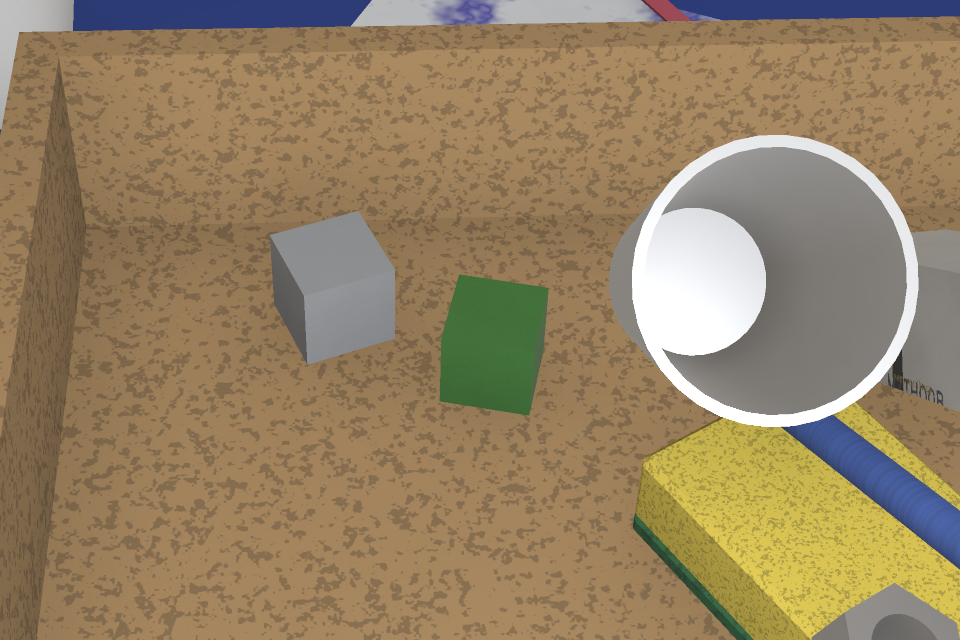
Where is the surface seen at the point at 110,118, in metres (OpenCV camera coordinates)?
(-0.121, -0.066, 0.575)

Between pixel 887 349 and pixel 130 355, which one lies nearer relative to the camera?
pixel 887 349

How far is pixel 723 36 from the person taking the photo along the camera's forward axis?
577 millimetres

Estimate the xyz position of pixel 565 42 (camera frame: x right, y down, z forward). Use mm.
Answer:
(28, -90, 572)

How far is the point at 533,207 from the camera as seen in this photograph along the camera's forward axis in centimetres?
61.7

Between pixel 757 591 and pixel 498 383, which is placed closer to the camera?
pixel 757 591

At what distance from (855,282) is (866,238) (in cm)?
1.6

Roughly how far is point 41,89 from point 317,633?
19.0 centimetres

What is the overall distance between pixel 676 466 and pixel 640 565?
3.4 centimetres

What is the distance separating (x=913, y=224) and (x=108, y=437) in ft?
0.948

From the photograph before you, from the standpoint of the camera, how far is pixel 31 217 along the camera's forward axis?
0.502m

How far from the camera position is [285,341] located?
571 millimetres

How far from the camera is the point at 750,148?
0.435 meters

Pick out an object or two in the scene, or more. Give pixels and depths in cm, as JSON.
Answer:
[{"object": "block", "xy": [493, 344], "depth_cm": 53.3}]

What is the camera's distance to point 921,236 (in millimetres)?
560

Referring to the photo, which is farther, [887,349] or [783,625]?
[783,625]

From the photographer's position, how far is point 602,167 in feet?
1.990

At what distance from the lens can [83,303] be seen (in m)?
0.580
